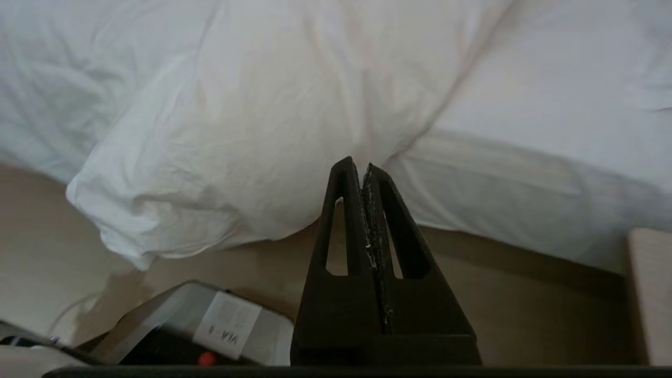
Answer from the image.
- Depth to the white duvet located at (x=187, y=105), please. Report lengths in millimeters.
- 391mm from the camera.
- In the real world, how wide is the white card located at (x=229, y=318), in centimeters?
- 10cm, roughly.
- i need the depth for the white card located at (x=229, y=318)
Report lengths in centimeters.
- Close to 67cm.
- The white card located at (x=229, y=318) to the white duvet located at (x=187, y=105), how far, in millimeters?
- About 452mm apart.
